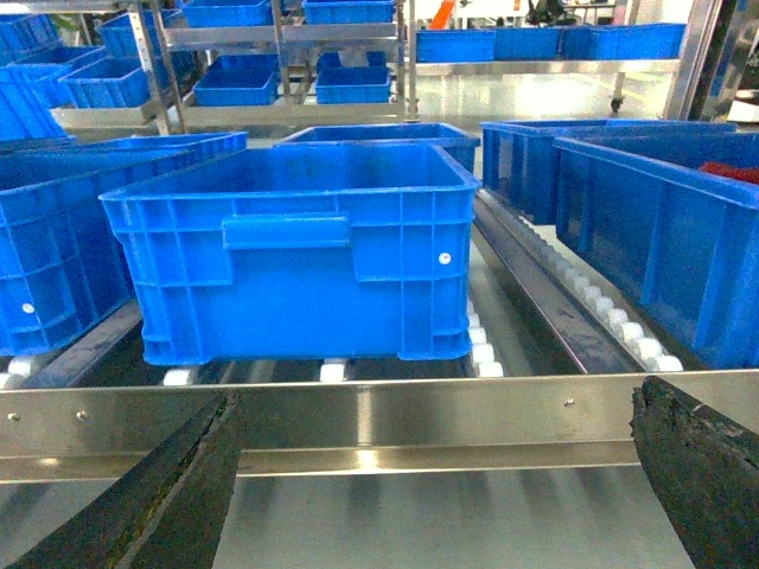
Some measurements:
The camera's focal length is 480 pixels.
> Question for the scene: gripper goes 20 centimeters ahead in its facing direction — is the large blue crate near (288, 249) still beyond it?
Yes.
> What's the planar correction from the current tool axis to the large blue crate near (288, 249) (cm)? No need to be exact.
left by 9, then down by 10
